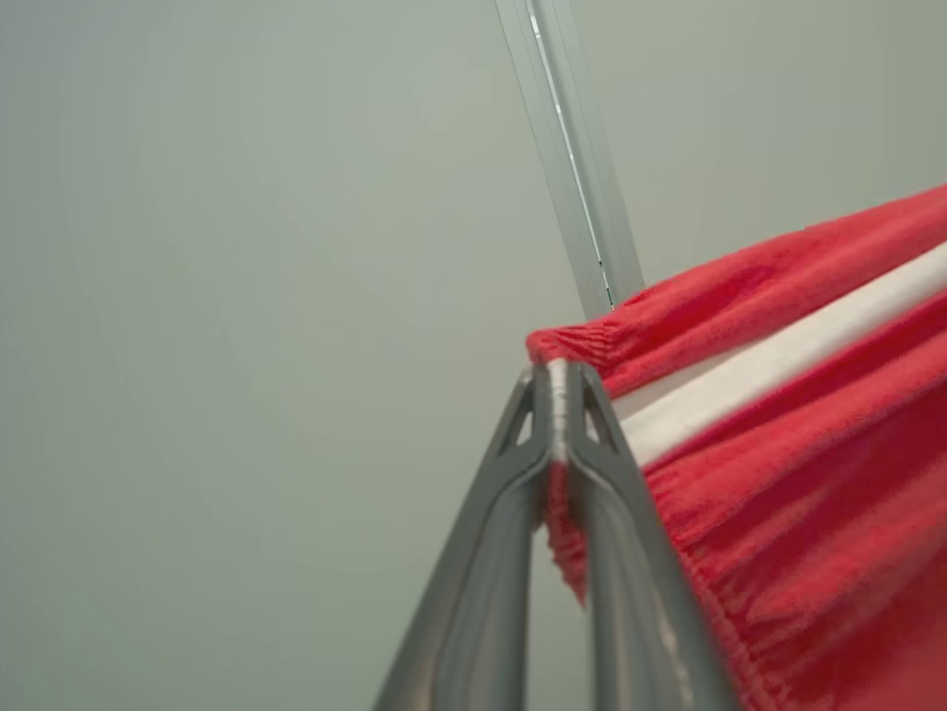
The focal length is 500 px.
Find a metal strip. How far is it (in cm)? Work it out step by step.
Pixel: (547, 65)
Opposite edges: (541, 160), (605, 142)
Size in pixels = √((605 - 541)² + (160 - 142)²) = 66 px
Physical size ≈ 6.8 cm
Distance = focal length × physical size / size in pixels = 500 × 6.8 / 66 = 51.5 cm
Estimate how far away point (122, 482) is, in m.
0.44
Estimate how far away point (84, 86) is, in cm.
40.6
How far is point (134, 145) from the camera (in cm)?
41.9
